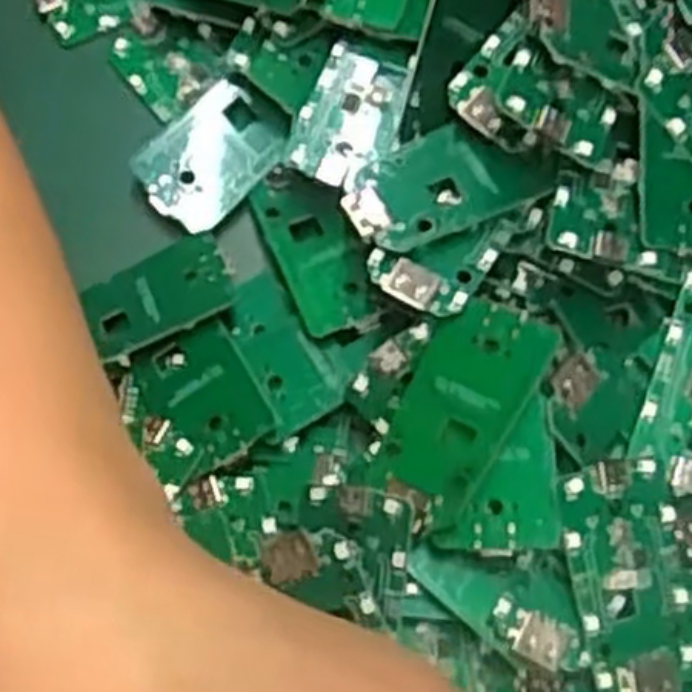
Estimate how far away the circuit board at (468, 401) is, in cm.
29.2
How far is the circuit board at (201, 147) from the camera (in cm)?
33.5
